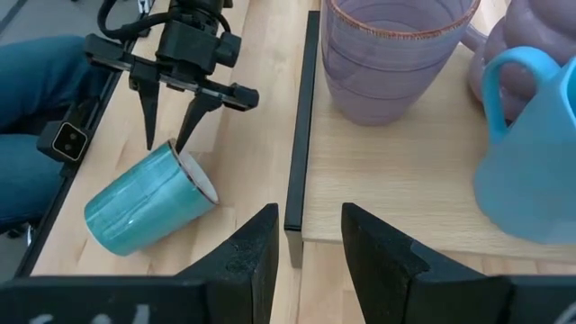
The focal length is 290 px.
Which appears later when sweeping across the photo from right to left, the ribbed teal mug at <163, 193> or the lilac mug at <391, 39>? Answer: the ribbed teal mug
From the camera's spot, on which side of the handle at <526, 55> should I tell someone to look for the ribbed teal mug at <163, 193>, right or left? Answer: left
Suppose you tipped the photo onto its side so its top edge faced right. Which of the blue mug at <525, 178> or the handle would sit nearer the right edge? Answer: the handle
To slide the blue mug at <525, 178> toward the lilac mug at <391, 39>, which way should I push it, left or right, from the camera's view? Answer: left
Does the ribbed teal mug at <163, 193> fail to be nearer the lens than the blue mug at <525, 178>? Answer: yes
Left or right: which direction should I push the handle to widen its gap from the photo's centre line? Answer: right
